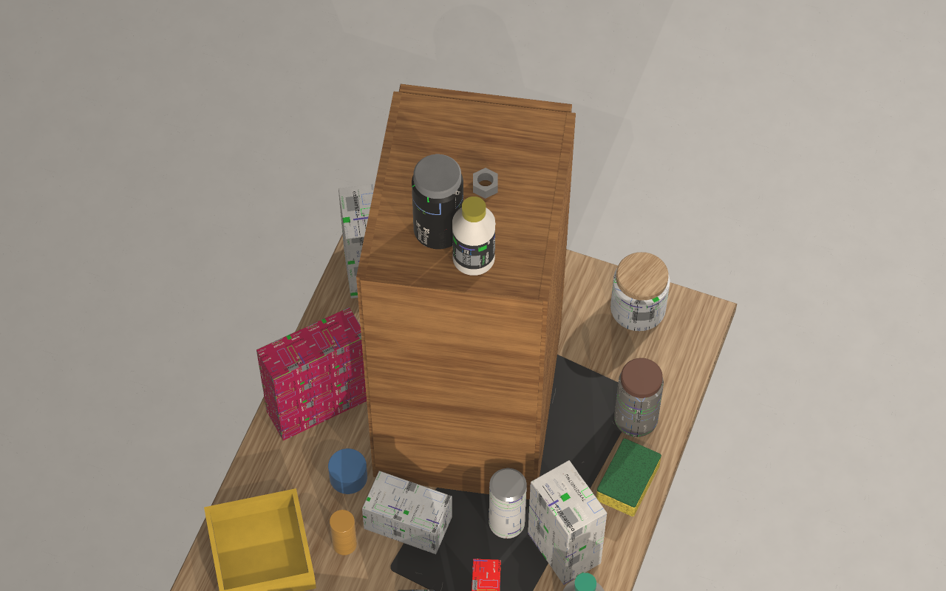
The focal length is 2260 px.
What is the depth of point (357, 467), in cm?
333.3
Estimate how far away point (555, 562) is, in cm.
325.8
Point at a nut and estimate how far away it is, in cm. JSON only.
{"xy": [485, 176], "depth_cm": 293.9}
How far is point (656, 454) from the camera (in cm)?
334.5
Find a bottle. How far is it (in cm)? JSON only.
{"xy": [474, 237], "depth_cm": 279.8}
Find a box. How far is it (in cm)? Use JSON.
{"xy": [407, 512], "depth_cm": 325.8}
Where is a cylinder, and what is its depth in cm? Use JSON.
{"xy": [347, 470], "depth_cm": 333.0}
